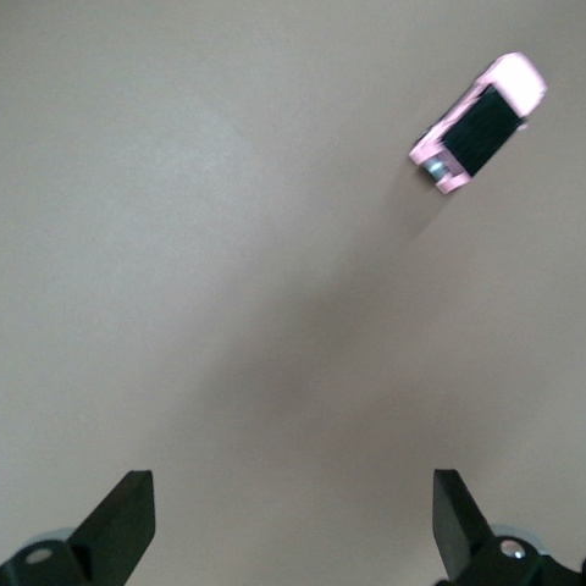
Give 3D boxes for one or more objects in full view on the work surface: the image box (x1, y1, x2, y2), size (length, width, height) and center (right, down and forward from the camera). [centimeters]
pink toy car: [410, 52, 546, 193]; [12.3, 5.2, 3.9]; [15.8, -14.7, 39.0] cm

